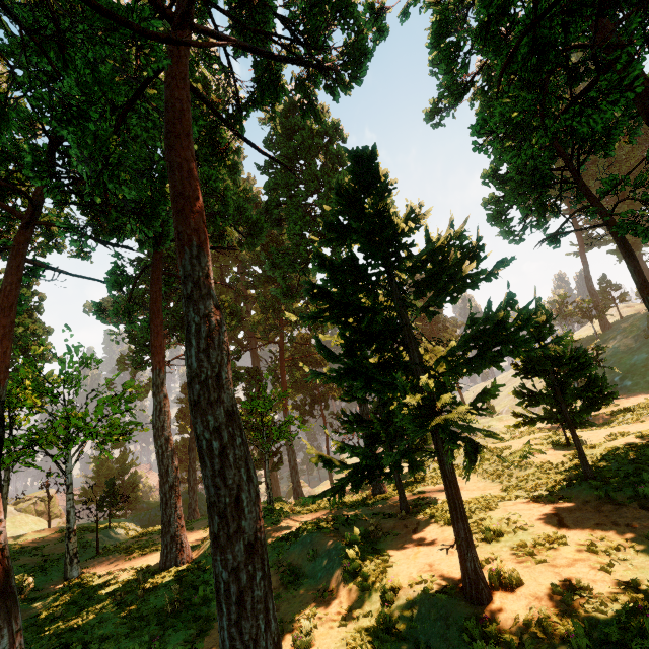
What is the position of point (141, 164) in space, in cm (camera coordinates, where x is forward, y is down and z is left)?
(1647, -811, 929)

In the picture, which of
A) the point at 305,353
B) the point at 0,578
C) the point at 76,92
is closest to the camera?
the point at 0,578

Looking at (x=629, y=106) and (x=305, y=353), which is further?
(x=305, y=353)

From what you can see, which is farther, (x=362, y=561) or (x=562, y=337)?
(x=362, y=561)

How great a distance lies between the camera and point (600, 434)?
57.8 feet

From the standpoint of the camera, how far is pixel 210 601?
10.9 m

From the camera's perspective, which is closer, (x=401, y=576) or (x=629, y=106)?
(x=401, y=576)

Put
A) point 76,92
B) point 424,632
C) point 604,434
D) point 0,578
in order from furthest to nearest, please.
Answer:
point 604,434, point 76,92, point 424,632, point 0,578

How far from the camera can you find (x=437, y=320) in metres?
54.6

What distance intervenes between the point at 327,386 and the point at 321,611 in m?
36.3

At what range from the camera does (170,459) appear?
15.8 meters

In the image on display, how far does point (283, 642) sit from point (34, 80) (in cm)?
2435

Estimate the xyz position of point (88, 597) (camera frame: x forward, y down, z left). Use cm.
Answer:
(1337, 1126, 971)

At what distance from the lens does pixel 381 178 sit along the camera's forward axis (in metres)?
9.09

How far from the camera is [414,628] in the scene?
716cm

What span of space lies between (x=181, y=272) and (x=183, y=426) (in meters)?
55.5

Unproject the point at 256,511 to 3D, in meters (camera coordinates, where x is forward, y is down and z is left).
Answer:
(5.52, 3.18, 1.17)

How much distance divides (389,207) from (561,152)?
16.9 meters

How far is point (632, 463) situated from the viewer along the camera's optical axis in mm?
10930

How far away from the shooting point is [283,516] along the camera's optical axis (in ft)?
55.8

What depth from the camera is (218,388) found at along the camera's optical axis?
19.2 feet

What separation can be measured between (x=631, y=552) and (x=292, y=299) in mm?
19036

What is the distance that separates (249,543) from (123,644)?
885 cm
